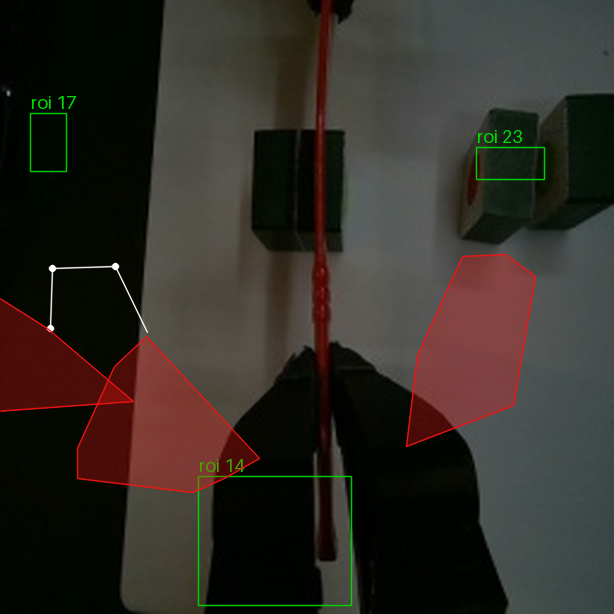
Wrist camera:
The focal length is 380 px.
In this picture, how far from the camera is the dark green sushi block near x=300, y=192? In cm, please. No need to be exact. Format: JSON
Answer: {"result_cm": 14}
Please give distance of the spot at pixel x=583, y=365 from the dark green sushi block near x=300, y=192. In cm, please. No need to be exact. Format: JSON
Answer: {"result_cm": 13}
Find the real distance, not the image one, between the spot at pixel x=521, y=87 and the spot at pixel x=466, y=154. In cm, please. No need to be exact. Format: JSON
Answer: {"result_cm": 4}
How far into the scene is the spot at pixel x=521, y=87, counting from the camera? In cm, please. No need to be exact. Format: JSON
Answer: {"result_cm": 17}
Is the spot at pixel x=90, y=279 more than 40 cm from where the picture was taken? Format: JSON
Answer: {"result": false}
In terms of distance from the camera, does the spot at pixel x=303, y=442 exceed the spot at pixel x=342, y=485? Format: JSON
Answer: {"result": false}
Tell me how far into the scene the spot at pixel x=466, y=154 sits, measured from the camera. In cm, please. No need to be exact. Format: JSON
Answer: {"result_cm": 17}
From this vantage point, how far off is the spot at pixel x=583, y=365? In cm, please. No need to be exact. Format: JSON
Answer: {"result_cm": 16}
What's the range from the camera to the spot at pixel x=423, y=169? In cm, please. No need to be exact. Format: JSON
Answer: {"result_cm": 17}
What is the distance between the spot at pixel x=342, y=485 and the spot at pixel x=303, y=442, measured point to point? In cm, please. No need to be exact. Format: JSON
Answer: {"result_cm": 10}
